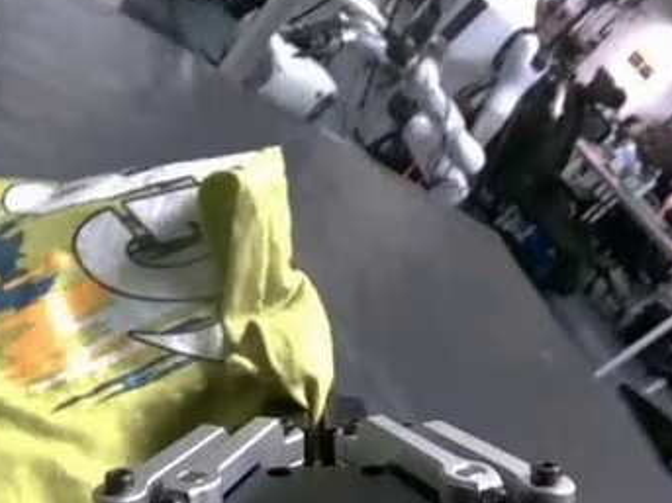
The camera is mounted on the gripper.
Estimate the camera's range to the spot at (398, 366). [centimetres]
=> 46 centimeters
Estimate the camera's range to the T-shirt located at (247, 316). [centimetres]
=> 26 centimeters
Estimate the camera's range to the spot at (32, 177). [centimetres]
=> 32 centimeters
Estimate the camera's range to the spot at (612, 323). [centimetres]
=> 405 centimeters
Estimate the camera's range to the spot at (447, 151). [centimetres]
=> 195 centimeters
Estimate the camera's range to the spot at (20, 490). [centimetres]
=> 23 centimeters
